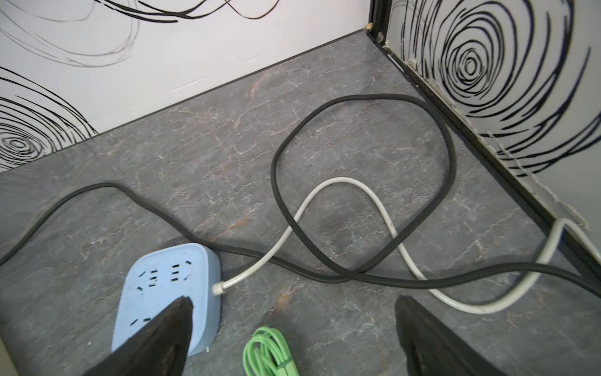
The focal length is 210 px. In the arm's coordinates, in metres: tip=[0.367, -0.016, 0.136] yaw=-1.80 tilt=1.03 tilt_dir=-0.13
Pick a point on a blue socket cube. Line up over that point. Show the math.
Blue socket cube: at (169, 292)
Where the gripper would land: (317, 318)
Error right in the image ≈ -0.143 m
Error up in the image ≈ 0.020 m
Image right, in the arm's axes = (cos(yaw), sin(yaw)) = (cos(-1.80), sin(-1.80)) = (-0.227, -0.974)
Image up, in the arm's axes = (-sin(yaw), cos(yaw)) = (0.974, -0.227)
Move = error right × image right + error up × image up = -0.143 × (-0.227, -0.974) + 0.020 × (0.974, -0.227) = (0.052, 0.135) m
Goal = tip + move = (0.367, -0.016) + (0.052, 0.135) = (0.419, 0.119) m
Distance to move = √(0.052² + 0.135²) = 0.145 m
Already lined up (within 0.02 m)? 0.145 ≥ 0.02, so no
